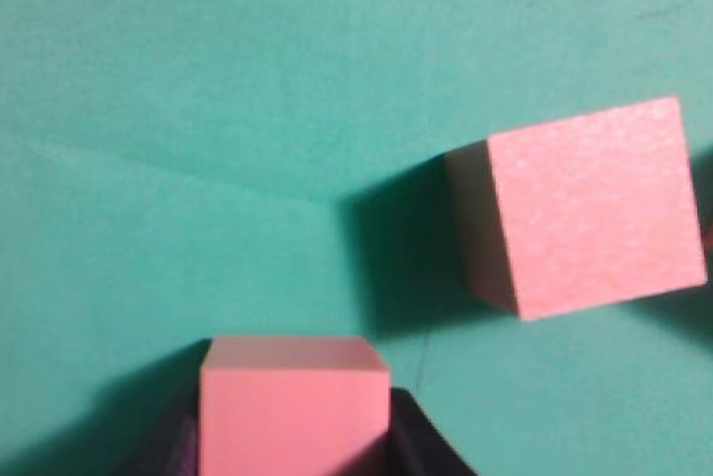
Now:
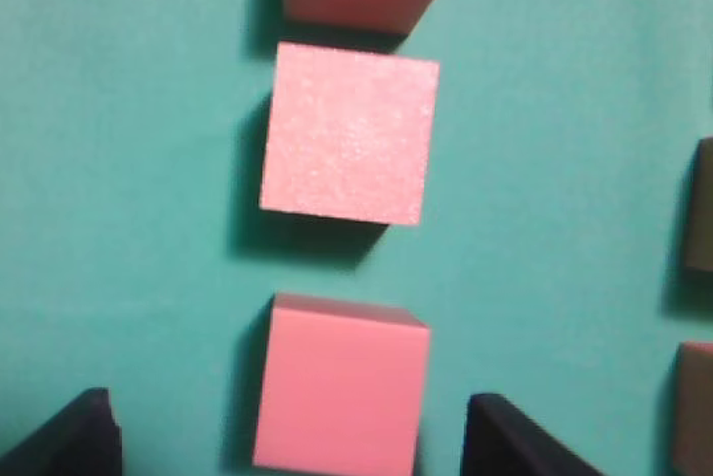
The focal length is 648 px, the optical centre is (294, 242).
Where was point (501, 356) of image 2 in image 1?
out of view
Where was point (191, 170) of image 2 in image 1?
out of view
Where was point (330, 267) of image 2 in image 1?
out of view
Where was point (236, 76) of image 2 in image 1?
out of view
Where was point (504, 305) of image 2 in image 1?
out of view
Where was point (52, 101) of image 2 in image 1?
out of view
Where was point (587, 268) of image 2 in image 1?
out of view
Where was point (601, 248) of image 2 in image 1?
out of view
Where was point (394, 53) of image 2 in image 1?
out of view
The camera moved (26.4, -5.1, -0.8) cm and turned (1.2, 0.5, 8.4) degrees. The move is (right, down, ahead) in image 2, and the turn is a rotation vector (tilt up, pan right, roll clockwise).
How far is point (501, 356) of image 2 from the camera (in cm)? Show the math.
Same point in image 1: out of view, so can't triangulate
Depth: about 15.0 cm
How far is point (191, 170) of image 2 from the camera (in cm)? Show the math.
Same point in image 1: out of view, so can't triangulate
Depth: about 14.7 cm
